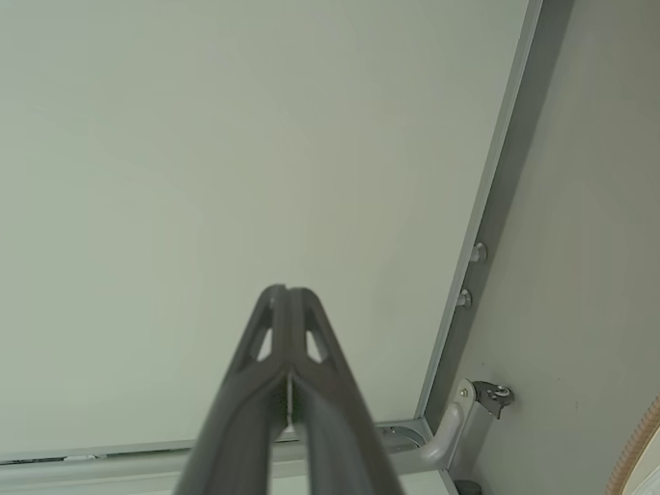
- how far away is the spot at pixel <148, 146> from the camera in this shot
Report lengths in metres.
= 0.585
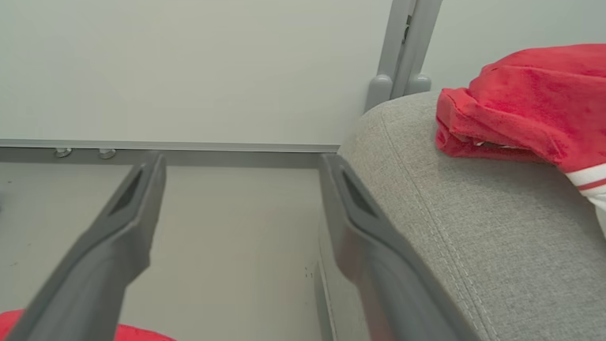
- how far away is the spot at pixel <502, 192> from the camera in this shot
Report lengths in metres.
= 0.326
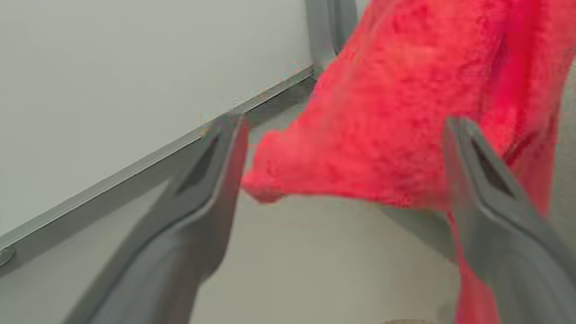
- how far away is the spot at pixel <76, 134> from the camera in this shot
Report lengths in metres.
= 0.655
